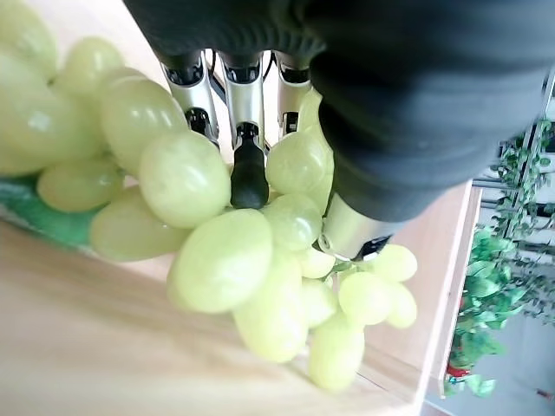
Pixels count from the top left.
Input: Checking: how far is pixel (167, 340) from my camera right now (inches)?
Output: 4.0 in
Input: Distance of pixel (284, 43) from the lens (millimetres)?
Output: 71 mm
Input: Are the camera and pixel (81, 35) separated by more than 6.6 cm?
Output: yep
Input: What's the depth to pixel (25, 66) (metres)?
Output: 0.087 m
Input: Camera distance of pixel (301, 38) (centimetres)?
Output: 6.6 cm
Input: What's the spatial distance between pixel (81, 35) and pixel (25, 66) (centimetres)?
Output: 7.1 cm
